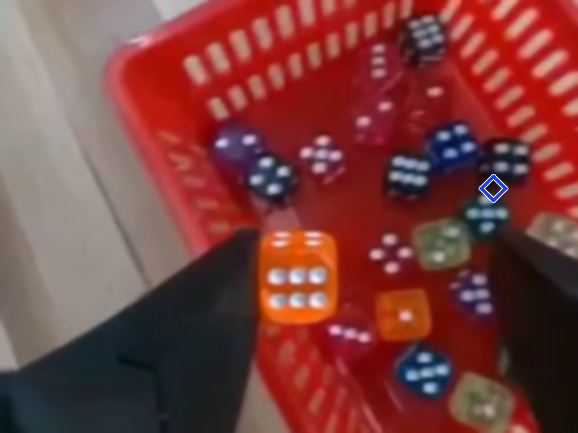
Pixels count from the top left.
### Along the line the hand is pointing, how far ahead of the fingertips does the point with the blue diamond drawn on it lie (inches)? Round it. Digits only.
3

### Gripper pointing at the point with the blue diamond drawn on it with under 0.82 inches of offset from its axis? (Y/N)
N

